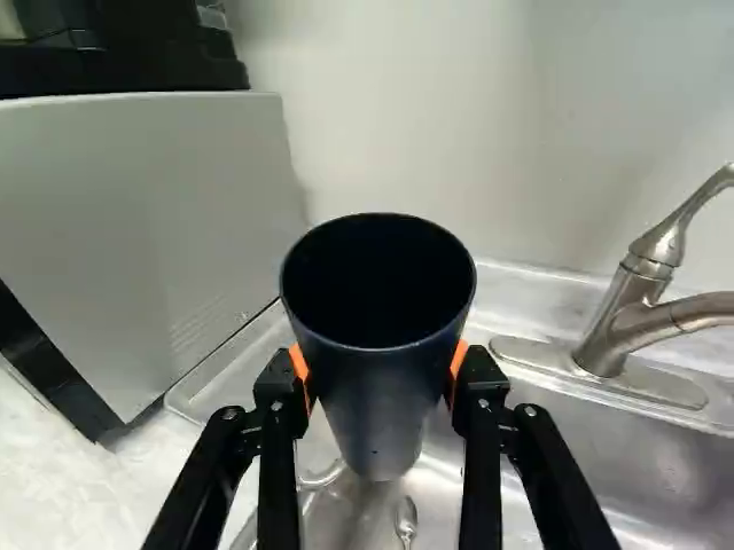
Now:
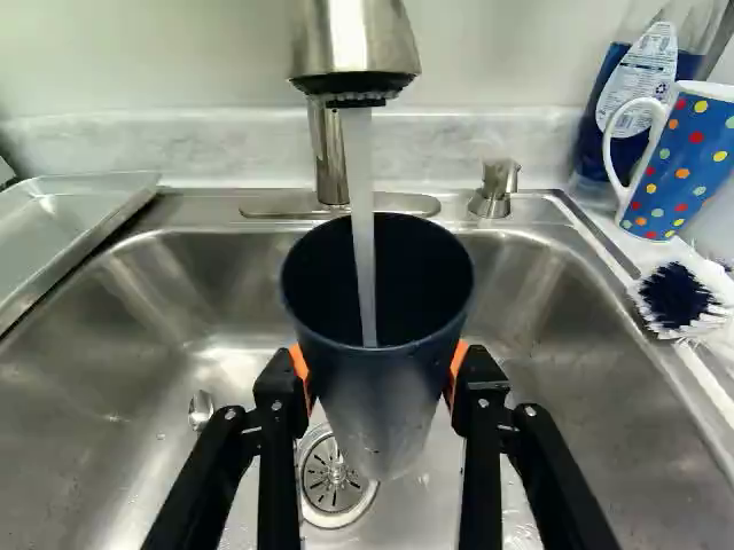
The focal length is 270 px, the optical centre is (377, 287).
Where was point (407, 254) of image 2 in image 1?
moved
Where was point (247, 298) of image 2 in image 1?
hidden
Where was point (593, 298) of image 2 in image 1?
out of view
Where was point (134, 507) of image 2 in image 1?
out of view
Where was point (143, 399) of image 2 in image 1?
[372, 493]
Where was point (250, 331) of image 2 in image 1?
[458, 450]
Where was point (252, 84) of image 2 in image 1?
[523, 248]
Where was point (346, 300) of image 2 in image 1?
moved
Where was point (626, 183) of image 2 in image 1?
out of view
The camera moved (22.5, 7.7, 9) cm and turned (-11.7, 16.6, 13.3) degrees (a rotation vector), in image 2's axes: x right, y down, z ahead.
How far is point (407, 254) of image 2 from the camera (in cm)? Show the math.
In image 1: it moved, so can't triangulate
Estimated depth ≈ 13.2 cm
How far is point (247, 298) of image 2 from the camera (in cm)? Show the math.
In image 1: hidden, so can't triangulate
Estimated depth ≈ 35.9 cm
